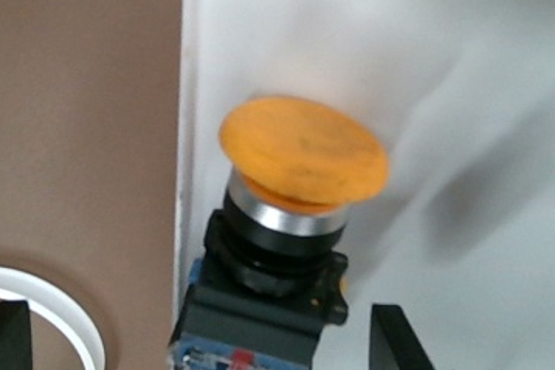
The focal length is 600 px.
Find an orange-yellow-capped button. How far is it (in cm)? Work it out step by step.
Pixel: (309, 158)
Edge pixels: (220, 139), (387, 172)
Apparent size = √((387 − 220)² + (172 − 139)²) = 170 px
True size ≈ 5.1 cm
Depth = focal length × true size / apparent size = 600 × 5.1 / 170 = 18.0 cm
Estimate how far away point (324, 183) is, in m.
0.172
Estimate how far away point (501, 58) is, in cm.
17.2
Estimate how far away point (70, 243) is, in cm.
44.3
